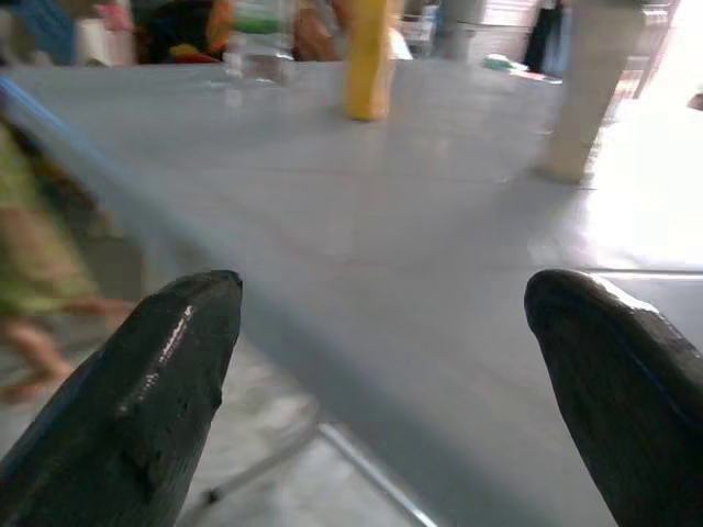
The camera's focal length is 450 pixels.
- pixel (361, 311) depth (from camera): 19.2 cm.
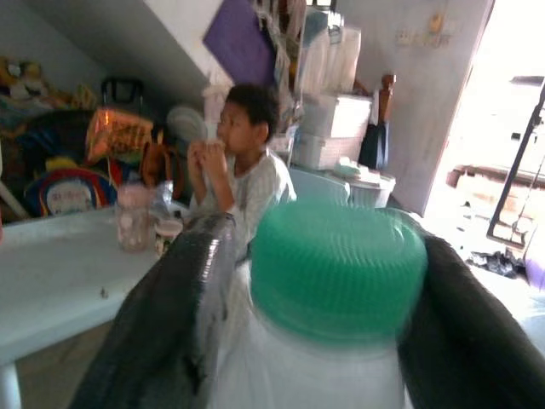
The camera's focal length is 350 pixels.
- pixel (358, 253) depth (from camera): 6.4 cm.
